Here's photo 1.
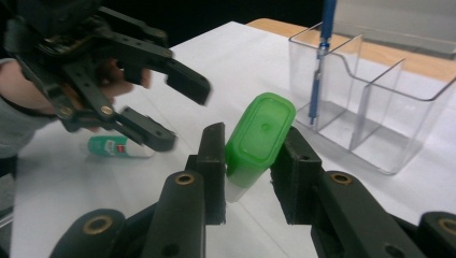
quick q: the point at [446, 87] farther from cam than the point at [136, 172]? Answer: no
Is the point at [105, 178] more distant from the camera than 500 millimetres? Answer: no
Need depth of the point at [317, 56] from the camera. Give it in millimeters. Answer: approx. 208 millimetres
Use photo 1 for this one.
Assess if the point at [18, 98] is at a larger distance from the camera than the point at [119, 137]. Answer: no
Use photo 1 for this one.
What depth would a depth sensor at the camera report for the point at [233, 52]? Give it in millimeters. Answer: approx. 462 millimetres
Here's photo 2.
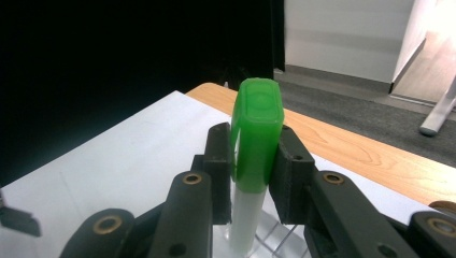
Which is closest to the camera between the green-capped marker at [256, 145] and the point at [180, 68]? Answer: the green-capped marker at [256, 145]
